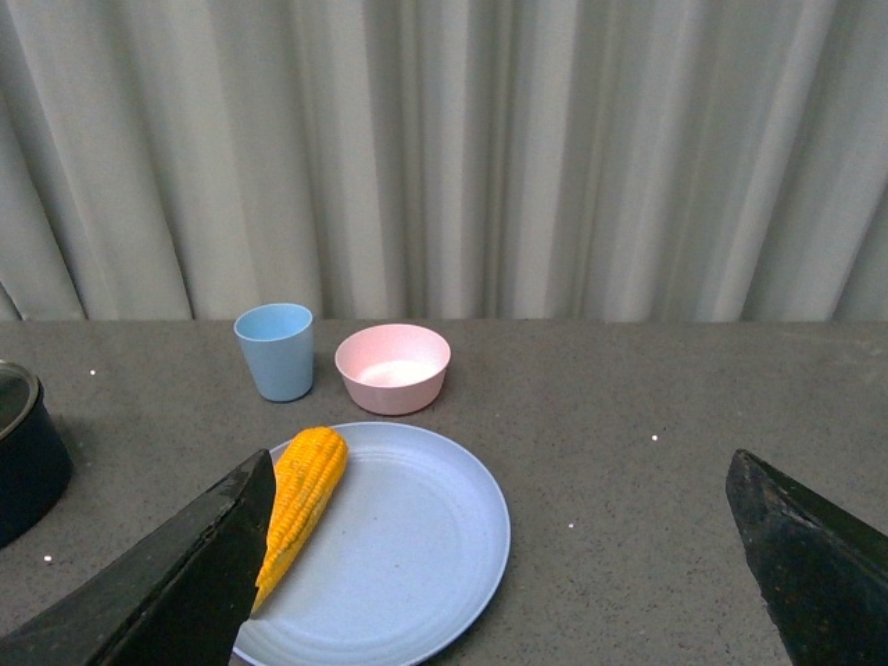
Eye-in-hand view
Need to align with the plate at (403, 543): what's my horizontal and vertical correction? Report lengths in inches.
Answer:
left: 1.6 and down: 10.6
After going 20 inches forward, am I still short of the plate?
Answer:
no
